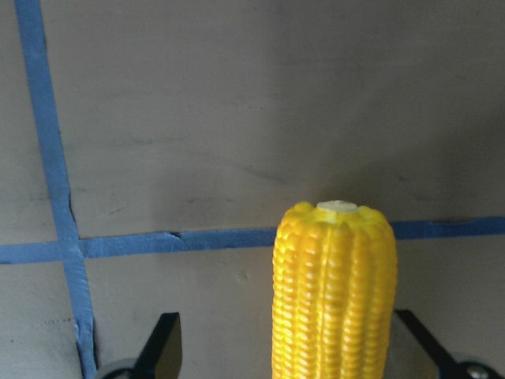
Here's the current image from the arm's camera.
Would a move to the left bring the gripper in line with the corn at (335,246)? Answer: No.
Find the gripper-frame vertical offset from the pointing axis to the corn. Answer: Up by 40 millimeters.
